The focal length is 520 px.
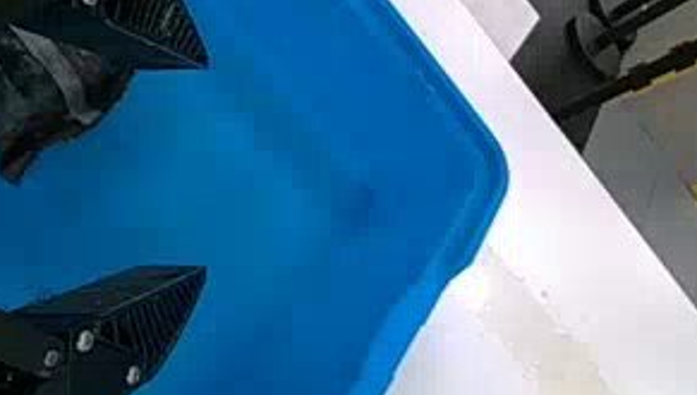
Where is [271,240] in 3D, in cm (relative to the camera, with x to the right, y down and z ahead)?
(-3.8, 2.2, 26.8)

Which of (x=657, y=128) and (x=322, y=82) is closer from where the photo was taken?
(x=322, y=82)

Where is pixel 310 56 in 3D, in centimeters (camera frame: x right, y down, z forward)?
(-2.0, -7.5, 27.4)

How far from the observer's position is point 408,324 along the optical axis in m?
0.214

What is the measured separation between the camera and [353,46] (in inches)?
10.24

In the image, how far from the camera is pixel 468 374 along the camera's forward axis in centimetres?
30.9

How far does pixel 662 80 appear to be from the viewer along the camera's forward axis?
81.18 inches

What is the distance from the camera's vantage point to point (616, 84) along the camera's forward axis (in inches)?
57.08

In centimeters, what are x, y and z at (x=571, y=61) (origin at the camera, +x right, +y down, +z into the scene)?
(91.8, -56.2, 205.2)

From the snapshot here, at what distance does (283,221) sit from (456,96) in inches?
4.33

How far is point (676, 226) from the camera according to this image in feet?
6.905

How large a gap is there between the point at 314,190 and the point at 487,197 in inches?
3.71

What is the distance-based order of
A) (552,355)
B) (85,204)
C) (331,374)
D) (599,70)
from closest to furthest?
(331,374) < (85,204) < (552,355) < (599,70)

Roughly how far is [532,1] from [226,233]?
6.900 feet

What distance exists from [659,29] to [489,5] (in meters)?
0.992

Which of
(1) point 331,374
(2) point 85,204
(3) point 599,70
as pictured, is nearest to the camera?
(1) point 331,374

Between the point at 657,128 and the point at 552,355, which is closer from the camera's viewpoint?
the point at 552,355

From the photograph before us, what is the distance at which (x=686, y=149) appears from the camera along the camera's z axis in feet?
7.150

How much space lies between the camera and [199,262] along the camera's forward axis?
0.246 meters

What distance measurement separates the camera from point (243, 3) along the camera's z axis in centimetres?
27.0

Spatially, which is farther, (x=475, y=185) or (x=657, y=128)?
(x=657, y=128)

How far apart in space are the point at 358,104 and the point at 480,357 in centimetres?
17.2

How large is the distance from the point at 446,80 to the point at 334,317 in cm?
12.8
